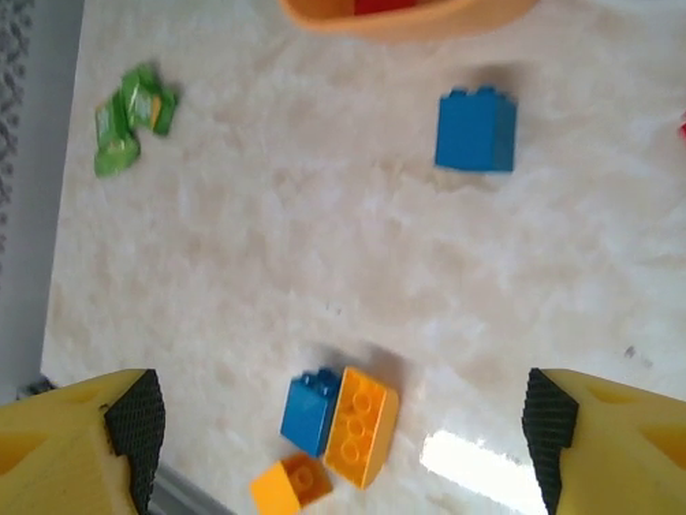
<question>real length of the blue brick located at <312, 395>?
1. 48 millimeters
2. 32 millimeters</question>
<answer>1.</answer>
